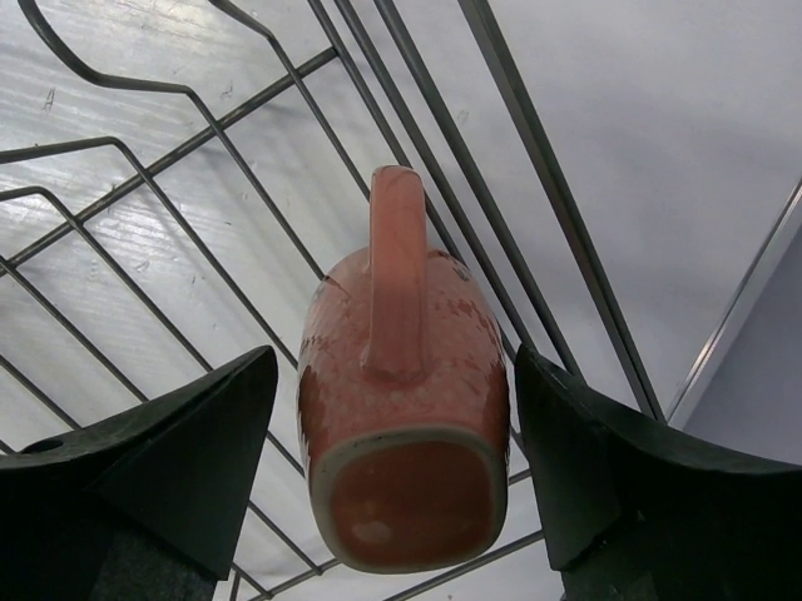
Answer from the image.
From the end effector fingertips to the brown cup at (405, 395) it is 0.044 m.
